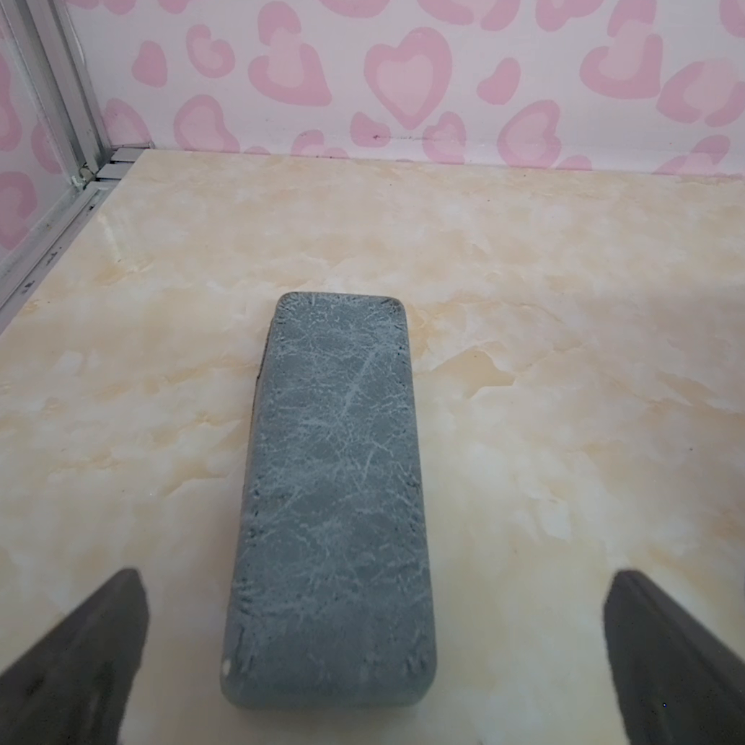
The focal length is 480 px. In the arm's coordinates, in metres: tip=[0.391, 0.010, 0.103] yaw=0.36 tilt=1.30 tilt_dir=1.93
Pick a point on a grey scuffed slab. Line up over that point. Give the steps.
Grey scuffed slab: pixel (332, 622)
Spot straight below the gripper: (362, 696)
Gap right in the picture ~ -0.010 m
Gap up in the picture ~ 0.017 m
Picture right, in the arm's axes = (cos(yaw), sin(yaw)) = (cos(0.36), sin(0.36)) = (0.936, 0.352)
Picture up, in the arm's axes = (-sin(yaw), cos(yaw)) = (-0.352, 0.936)
Move = gap right * picture right + gap up * picture up = -0.010 * (0.936, 0.352) + 0.017 * (-0.352, 0.936) = (-0.015, 0.012) m
Target = tip + move = (0.391, 0.010) + (-0.015, 0.012) = (0.376, 0.022) m
Length of the move = sqrt((-0.015)**2 + 0.012**2) = 0.019 m
Already lined up (within 0.02 m)? 0.019 < 0.02, so yes
